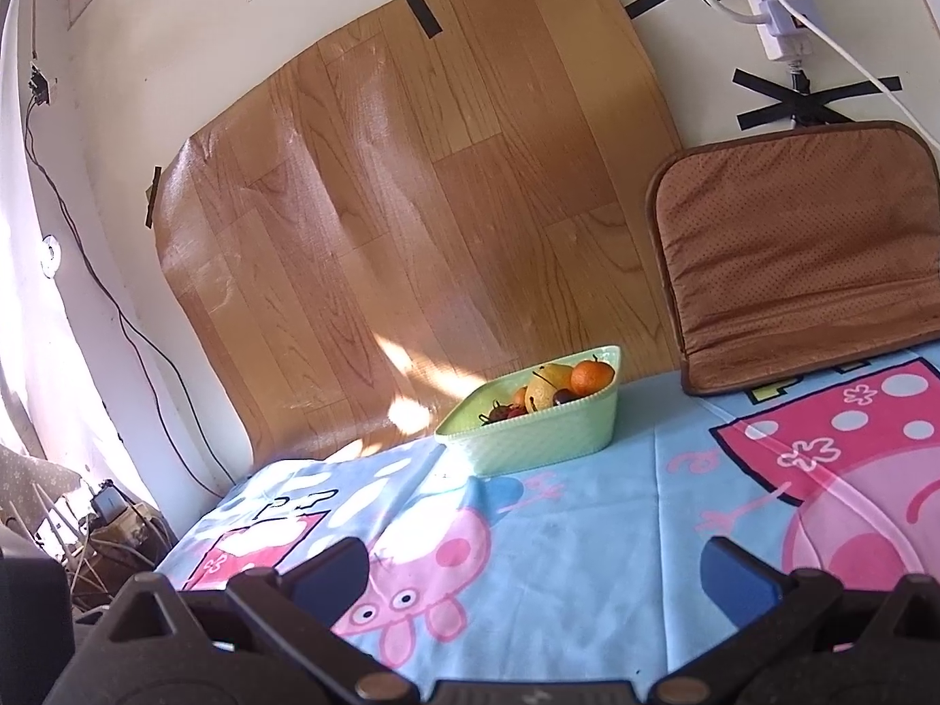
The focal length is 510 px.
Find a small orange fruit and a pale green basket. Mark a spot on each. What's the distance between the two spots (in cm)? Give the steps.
Small orange fruit: pixel (591, 375), depth: about 45.9 cm
Pale green basket: pixel (569, 431), depth: about 42.3 cm
Gap in the image plane: about 5.5 cm
Depth gap = 45.9 - 42.3 = 3.6 cm
Total distance = sqrt(gap in the image plane^2 + depth gap^2) = sqrt(5.5^2 + 3.6^2) = 6.6 cm
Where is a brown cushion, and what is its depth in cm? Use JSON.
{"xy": [800, 246], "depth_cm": 49.1}
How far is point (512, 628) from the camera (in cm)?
27.1
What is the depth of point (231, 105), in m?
0.530
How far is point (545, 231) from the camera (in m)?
0.551
